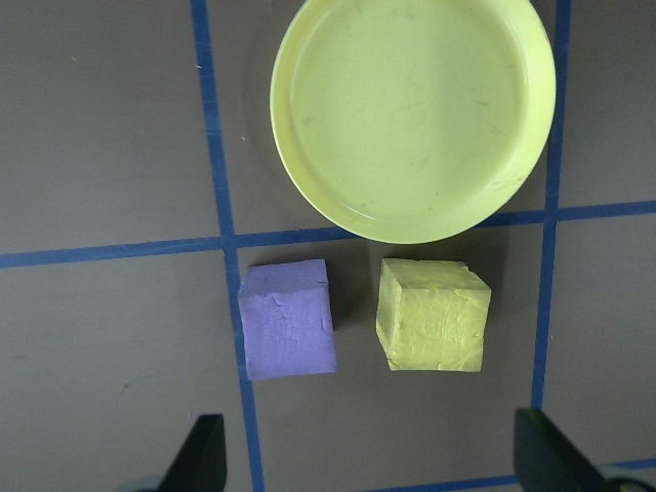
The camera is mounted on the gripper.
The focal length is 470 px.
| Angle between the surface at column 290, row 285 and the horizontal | 86° |
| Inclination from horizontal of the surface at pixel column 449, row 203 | 21° |
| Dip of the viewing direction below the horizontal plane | 73° |
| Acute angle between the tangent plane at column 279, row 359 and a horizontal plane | 2° |
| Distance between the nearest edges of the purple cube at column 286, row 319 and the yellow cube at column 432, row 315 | 1.3 in |
